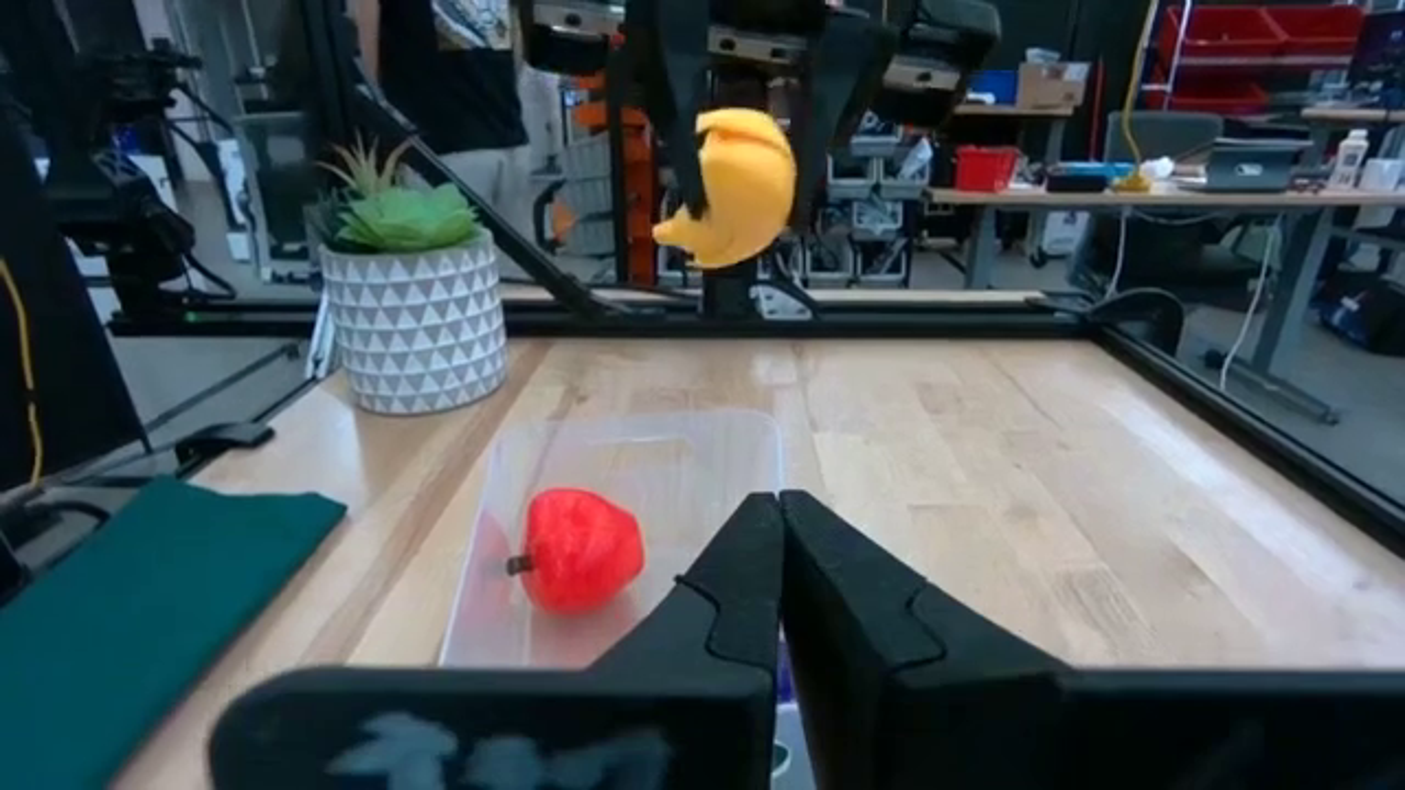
Of the red fruit at column 578, row 562 and the white faceted pot at column 418, row 303, which object has the smaller physical size?
The red fruit.
Reply with right or left: which side of the white faceted pot at column 418, row 303 is the dark green cloth at column 124, row 622 on in the image?
Left.
Which way, left or right, should the red fruit at column 578, row 562 be dragged across the image to reach the dark green cloth at column 124, row 622?
Left.
The red fruit at column 578, row 562 is fixed in place. Closer to the camera or farther from it: which way does the white faceted pot at column 418, row 303 have to go to reach it?
Closer.
Hey, can you tell me whether the white faceted pot at column 418, row 303 is closer to the camera or farther from it than the dark green cloth at column 124, row 622?
Farther.
To get the dark green cloth at column 124, row 622 to the white faceted pot at column 418, row 303, which way does it have to go in the frame: down or up?
Up.
